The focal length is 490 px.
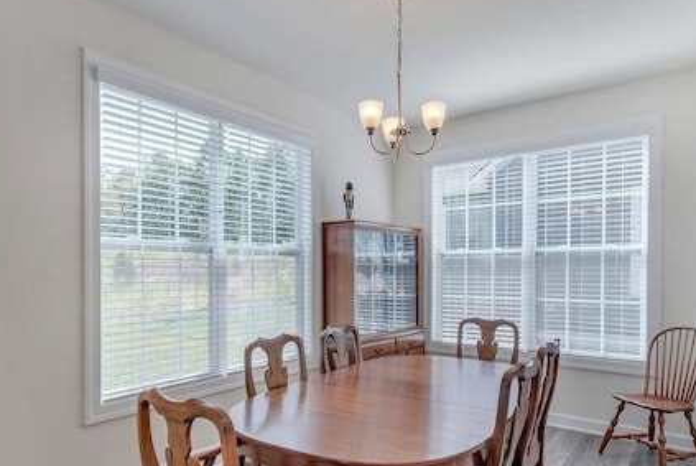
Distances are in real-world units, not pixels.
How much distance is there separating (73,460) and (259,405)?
4.02ft

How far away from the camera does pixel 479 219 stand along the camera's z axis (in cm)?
478

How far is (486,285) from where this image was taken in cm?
468

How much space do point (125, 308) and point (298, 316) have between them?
4.91 ft

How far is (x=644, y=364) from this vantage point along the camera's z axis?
12.6ft

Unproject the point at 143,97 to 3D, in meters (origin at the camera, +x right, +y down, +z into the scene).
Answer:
(-1.23, -0.80, 2.97)

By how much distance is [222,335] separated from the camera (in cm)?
333

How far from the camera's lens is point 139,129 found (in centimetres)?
293

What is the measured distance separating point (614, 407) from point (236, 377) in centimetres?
303

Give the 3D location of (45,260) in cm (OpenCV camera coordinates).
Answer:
(-156, 15, 243)

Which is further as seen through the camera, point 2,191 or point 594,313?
point 594,313

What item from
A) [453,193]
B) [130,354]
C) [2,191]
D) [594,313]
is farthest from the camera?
[453,193]

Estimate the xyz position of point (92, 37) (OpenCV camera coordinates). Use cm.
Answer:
(-141, -107, 274)

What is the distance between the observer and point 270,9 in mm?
2898

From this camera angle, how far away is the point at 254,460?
5.88 feet

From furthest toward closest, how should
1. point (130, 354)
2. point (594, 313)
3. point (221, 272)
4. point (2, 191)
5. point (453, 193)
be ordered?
point (453, 193) > point (594, 313) > point (221, 272) > point (130, 354) > point (2, 191)

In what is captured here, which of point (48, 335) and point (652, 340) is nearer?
point (48, 335)

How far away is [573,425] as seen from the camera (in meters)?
4.10

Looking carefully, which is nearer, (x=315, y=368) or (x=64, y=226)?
(x=64, y=226)

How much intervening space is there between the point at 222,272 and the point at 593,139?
10.4ft

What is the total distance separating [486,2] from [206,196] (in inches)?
79.9

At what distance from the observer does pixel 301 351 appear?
2.62 metres

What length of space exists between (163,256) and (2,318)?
949mm
